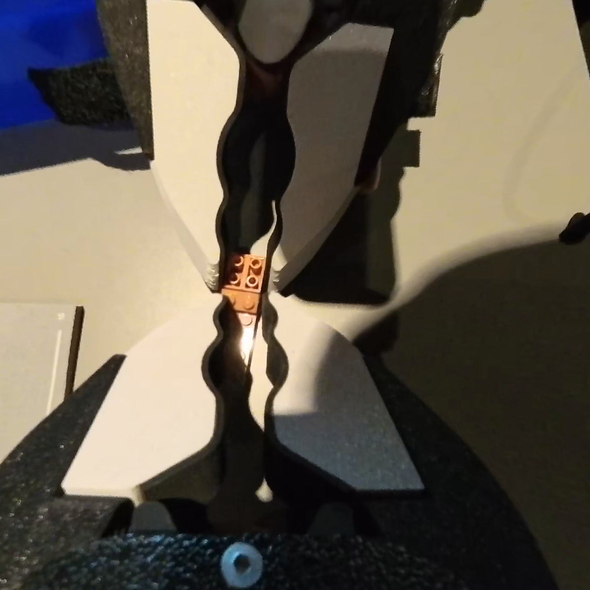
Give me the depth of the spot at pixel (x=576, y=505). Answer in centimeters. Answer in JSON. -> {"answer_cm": 13.8}
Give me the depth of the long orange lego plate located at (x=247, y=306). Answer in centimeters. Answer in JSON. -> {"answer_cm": 14.8}
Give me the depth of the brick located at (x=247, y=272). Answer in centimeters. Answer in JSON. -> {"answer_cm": 15.1}
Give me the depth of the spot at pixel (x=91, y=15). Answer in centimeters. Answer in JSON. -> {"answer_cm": 13.9}
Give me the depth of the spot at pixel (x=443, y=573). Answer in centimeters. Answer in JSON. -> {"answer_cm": 4.8}
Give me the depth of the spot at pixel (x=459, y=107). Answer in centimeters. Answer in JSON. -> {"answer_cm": 19.0}
